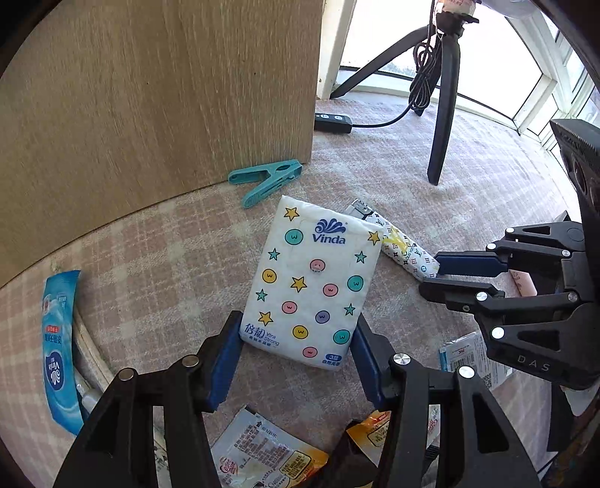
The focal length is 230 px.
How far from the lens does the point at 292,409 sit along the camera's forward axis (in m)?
0.099

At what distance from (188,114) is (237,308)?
111mm

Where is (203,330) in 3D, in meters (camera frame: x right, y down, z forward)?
(-0.049, 0.039, 0.110)

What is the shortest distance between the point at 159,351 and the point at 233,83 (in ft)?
0.495

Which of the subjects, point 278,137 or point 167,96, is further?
point 278,137

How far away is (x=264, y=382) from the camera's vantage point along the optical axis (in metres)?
0.103

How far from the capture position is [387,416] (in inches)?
3.76

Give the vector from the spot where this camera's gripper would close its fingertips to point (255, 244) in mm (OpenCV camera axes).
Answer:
(-24, -41, 4)

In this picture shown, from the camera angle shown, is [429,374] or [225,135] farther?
[225,135]

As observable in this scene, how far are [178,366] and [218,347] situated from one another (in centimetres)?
2.0

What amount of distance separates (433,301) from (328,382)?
0.082 metres

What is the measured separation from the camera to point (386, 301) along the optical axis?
5.08 inches

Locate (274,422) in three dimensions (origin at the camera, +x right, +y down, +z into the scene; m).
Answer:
(-0.011, 0.085, 0.094)

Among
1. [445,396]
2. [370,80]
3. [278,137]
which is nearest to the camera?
[445,396]

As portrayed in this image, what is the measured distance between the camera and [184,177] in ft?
0.429

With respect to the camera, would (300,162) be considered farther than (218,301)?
Yes

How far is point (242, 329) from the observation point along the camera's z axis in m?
0.099

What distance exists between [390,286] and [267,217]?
0.291ft

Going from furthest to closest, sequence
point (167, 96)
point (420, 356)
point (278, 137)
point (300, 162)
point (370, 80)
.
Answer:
point (370, 80)
point (300, 162)
point (278, 137)
point (420, 356)
point (167, 96)

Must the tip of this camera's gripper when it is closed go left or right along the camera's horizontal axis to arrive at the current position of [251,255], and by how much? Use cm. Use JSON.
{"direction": "left", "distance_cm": 2.6}

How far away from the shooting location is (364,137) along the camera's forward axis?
195 millimetres

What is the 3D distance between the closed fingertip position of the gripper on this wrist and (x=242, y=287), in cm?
3.5

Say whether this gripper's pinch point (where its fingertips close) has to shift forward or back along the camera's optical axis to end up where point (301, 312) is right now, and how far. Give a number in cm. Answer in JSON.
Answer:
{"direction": "back", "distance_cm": 3.4}

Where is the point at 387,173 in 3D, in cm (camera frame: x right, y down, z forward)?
(7.7, -6.9, 17.7)

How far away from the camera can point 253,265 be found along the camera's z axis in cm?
12.9

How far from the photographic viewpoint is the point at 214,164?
13.3 centimetres

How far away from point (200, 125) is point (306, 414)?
0.167 meters
